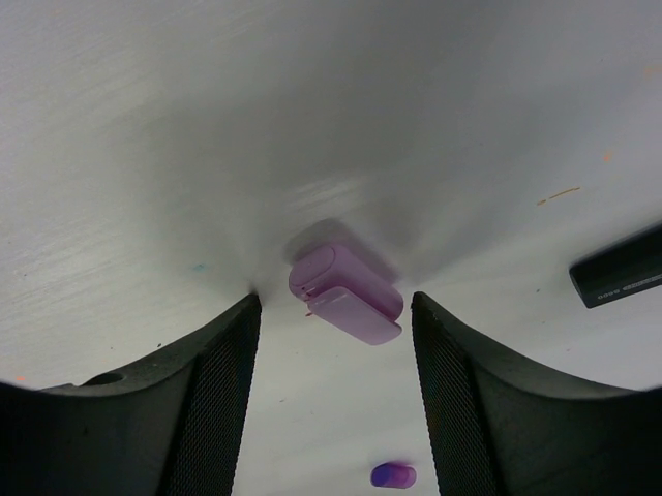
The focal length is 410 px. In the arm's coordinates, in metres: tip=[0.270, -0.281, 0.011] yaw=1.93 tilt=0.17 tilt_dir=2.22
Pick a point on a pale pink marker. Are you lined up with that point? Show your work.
Pale pink marker: pixel (338, 286)
Spot straight below the gripper: (332, 300)
Error right in the image ≈ 0.000 m
Error up in the image ≈ 0.023 m
Image right, in the arm's axes = (cos(yaw), sin(yaw)) = (cos(1.93), sin(1.93)) = (-0.352, 0.936)
Image up, in the arm's axes = (-sin(yaw), cos(yaw)) = (-0.936, -0.352)
Move = error right · image right + error up · image up = 0.000 · (-0.352, 0.936) + 0.023 · (-0.936, -0.352) = (-0.022, -0.008) m
Target = tip + move = (0.270, -0.281) + (-0.022, -0.008) = (0.248, -0.289) m
Distance to move = √((-0.022)² + (-0.008)²) = 0.023 m
Lined up (within 0.02 m)? 0.023 ≥ 0.02, so no
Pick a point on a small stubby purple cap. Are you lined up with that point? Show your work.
Small stubby purple cap: pixel (396, 475)
Spot straight below the gripper: (332, 300)
Error right in the image ≈ 0.050 m
Error up in the image ≈ -0.254 m
Image right, in the arm's axes = (cos(yaw), sin(yaw)) = (cos(1.93), sin(1.93)) = (-0.352, 0.936)
Image up, in the arm's axes = (-sin(yaw), cos(yaw)) = (-0.936, -0.352)
Move = error right · image right + error up · image up = 0.050 · (-0.352, 0.936) + (-0.254) · (-0.936, -0.352) = (0.220, 0.136) m
Target = tip + move = (0.270, -0.281) + (0.220, 0.136) = (0.490, -0.145) m
Distance to move = √(0.220² + 0.136²) = 0.259 m
Lined up (within 0.02 m)? 0.259 ≥ 0.02, so no
